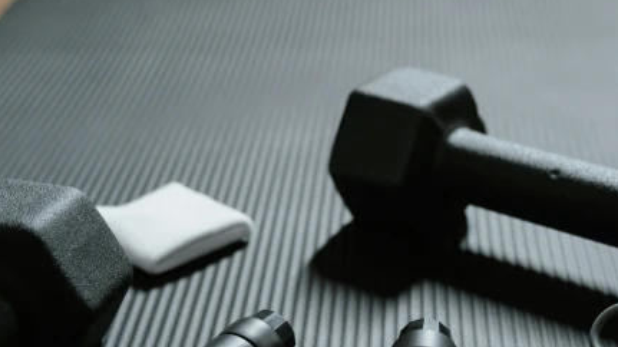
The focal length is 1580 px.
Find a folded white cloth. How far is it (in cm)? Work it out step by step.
Position in the image: (174, 227)
Opposite edges: (111, 230), (253, 224)
Apparent span = √((253 − 111)² + (230 − 224)²) = 142 px
True span ≈ 6.8 cm
Distance from the camera = focal length × true span ÷ apparent span = 1580 × 6.8 ÷ 142 = 75.7 cm
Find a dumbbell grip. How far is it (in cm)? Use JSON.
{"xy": [562, 194], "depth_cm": 71.5}
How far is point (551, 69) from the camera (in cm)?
97.5
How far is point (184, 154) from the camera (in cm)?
87.2
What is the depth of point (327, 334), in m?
0.702
